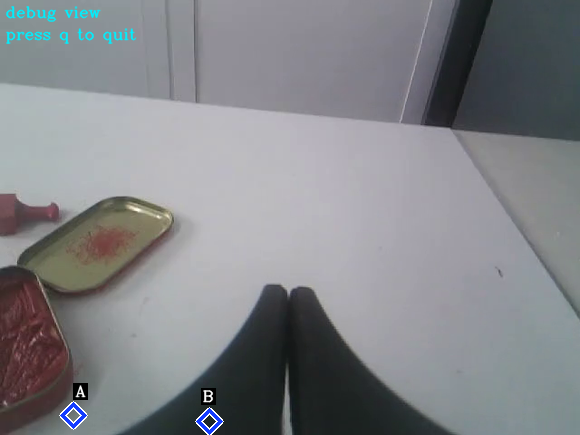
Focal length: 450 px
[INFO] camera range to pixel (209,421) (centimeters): 6.2
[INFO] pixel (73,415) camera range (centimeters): 28.3
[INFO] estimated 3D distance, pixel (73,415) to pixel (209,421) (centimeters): 27.4
